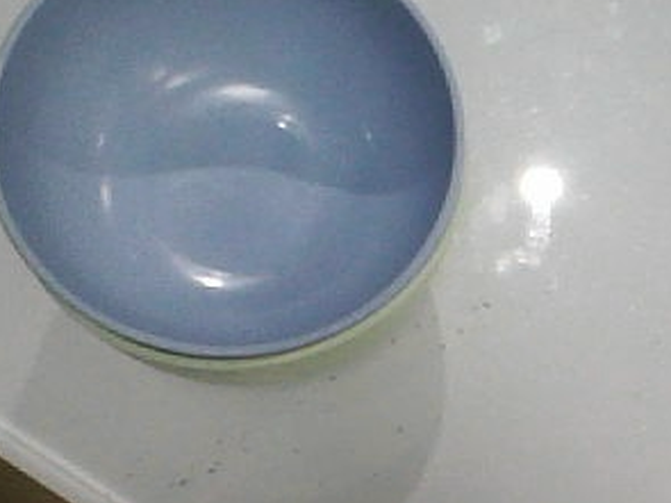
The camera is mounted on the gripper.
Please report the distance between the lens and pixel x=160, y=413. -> 14.4 in.
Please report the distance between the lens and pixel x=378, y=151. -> 14.6 in.
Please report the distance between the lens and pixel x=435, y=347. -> 14.5 in.
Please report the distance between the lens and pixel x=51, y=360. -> 14.9 in.
